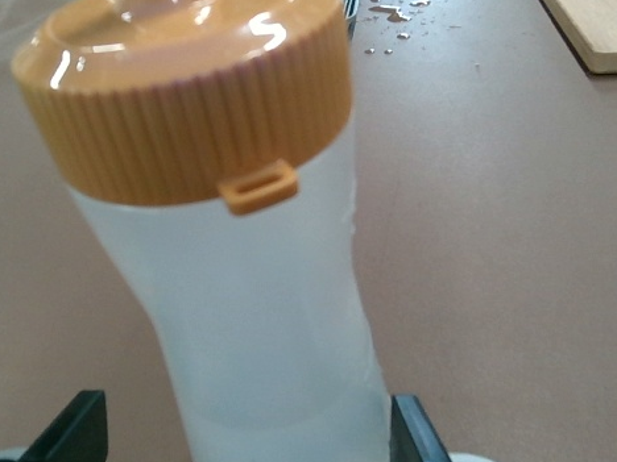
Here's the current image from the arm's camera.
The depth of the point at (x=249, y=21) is 6.2 cm.
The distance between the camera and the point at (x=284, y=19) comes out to 6.3 cm.
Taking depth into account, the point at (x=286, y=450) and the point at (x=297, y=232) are 6.3 cm apart.
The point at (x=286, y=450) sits 12.1 cm from the camera.
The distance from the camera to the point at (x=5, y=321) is 25.0 cm.
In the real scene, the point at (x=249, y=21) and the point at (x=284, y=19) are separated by 0.5 cm, point to point.
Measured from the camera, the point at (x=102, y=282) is 26.5 cm away.
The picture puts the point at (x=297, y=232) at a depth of 8.6 cm.
